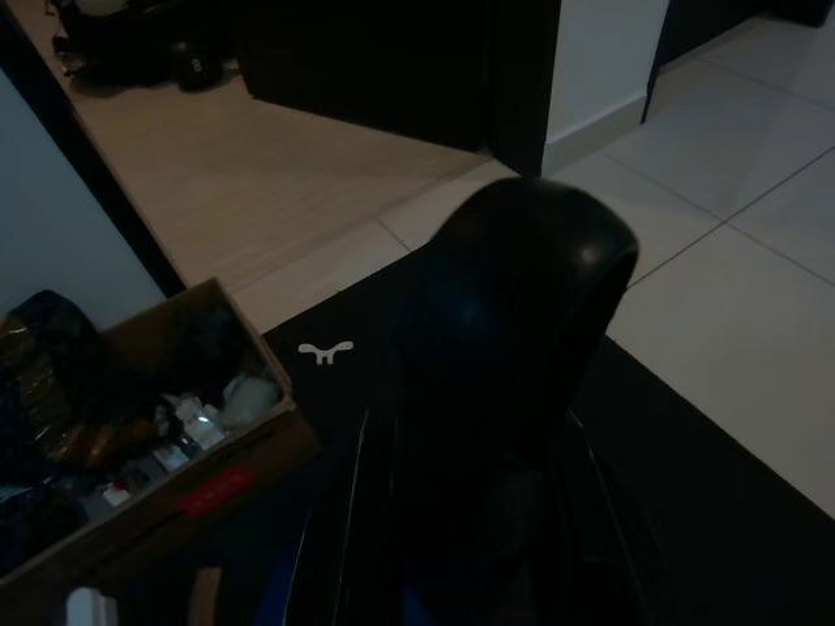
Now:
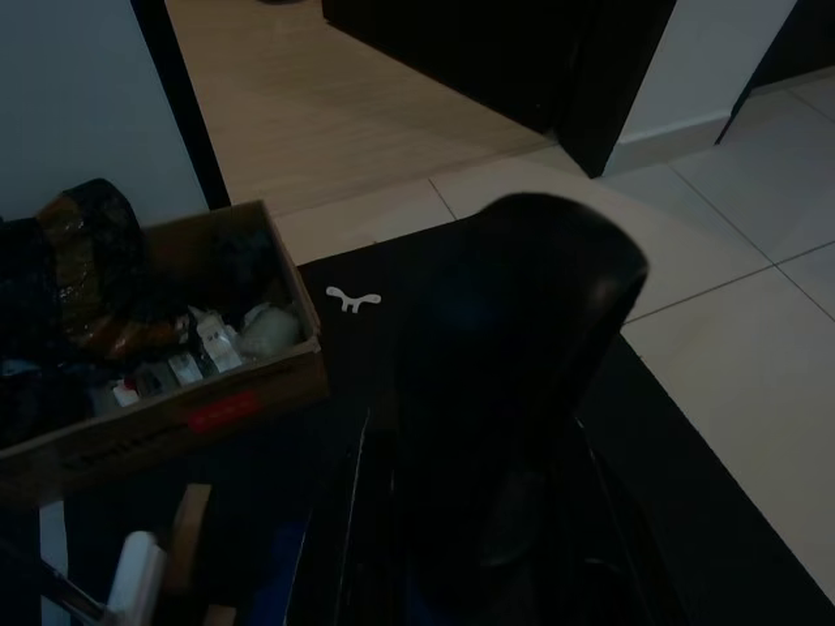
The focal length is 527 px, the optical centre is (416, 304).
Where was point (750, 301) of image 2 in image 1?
[708, 262]
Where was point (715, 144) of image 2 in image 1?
[641, 124]
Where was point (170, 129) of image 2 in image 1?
[108, 230]
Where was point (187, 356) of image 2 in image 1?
[170, 445]
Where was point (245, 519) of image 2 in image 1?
[260, 595]
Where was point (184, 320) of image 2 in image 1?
[160, 410]
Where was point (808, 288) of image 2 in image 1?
[759, 237]
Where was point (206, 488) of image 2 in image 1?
[216, 571]
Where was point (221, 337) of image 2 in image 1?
[200, 418]
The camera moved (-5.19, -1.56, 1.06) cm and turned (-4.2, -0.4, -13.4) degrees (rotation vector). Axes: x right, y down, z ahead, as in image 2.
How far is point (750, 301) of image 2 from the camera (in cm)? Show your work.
In image 1: (708, 262)
Lens distortion: small
With the camera's turn undone = (708, 262) rotated by (4.2, 0.4, 13.4) degrees = (720, 293)
Shift in x = 720 - 750 = -30 px
Pixels from centre = 720 - 416 = 304 px
Depth = (focal length * move right - pixels from centre * move ahead) / shift = (527 * (-5.19) - 304 * 1.06) / (-30) = (-2735.13 - 322.24) / (-30) = -3057.37 / (-30) = 101.9 cm
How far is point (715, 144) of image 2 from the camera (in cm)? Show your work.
In image 1: (641, 124)
Lens distortion: small
With the camera's turn undone = (641, 124) rotated by (4.2, 0.4, 13.4) degrees = (692, 139)
Shift in x = 692 - 715 = -23 px
Pixels from centre = 692 - 416 = 276 px
Depth = (focal length * move right - pixels from centre * move ahead) / shift = (527 * (-5.19) - 276 * 1.06) / (-23) = (-2735.13 - 292.56) / (-23) = -3027.69 / (-23) = 131.6 cm
